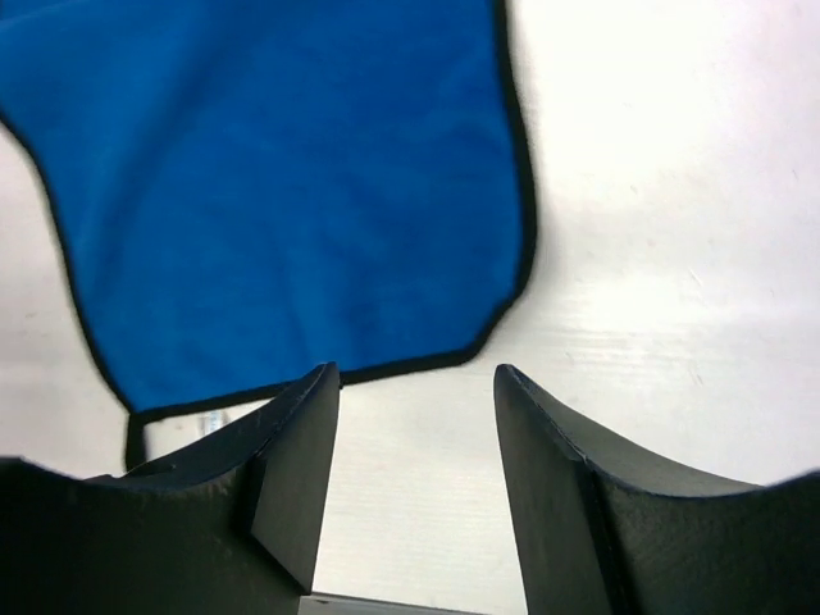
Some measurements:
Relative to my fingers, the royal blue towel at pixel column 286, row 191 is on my left.
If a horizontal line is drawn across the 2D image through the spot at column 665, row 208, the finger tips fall below it.
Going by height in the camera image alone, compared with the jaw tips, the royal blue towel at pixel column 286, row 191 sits higher.
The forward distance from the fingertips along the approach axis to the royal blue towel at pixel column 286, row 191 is 6 inches.
